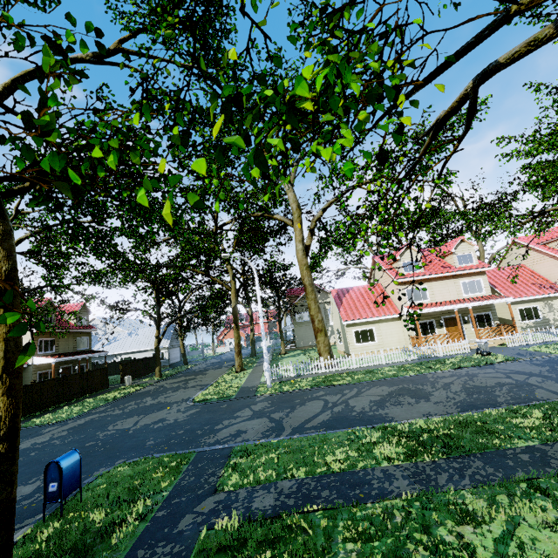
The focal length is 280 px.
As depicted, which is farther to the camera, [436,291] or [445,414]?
[436,291]

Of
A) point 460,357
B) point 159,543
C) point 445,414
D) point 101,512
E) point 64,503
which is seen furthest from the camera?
point 460,357

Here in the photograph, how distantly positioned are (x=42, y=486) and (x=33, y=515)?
184 cm

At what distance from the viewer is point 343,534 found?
15.5 ft

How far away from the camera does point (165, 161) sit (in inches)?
61.4

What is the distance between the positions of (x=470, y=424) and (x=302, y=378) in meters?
11.7

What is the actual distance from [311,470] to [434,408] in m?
6.09

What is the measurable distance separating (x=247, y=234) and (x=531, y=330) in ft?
91.2

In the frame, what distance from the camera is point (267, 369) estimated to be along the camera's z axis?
57.9 ft

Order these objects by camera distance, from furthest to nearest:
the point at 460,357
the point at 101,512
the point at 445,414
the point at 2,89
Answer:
the point at 460,357 > the point at 445,414 > the point at 101,512 > the point at 2,89

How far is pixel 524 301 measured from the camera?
83.5 ft

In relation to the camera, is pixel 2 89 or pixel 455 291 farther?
pixel 455 291

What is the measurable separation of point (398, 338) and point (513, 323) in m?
8.73

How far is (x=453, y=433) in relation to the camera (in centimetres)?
781

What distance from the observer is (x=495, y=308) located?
27.1 meters

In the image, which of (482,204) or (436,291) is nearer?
(436,291)

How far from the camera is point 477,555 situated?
3932mm

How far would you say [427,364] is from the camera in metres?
18.0

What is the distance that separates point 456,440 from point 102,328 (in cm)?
5201

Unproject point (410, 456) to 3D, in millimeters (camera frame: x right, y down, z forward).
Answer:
(3235, 4375, 6879)

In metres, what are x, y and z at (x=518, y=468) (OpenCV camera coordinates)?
(5.04, 3.99, 5.88)

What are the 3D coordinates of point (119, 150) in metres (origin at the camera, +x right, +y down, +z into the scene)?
(-1.42, -1.14, 2.48)

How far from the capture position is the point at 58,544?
17.5 feet
